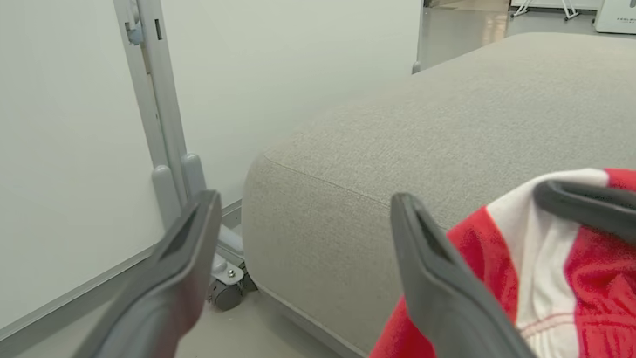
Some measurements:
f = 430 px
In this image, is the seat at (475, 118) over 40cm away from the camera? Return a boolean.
true
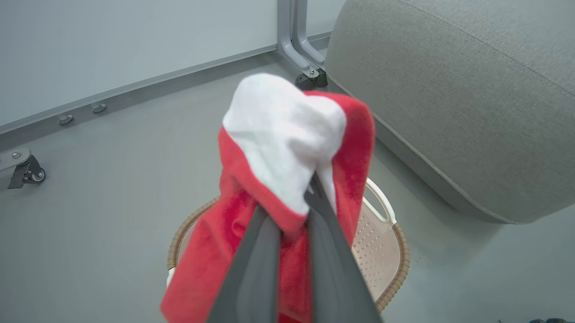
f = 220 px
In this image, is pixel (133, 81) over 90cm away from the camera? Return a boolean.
false
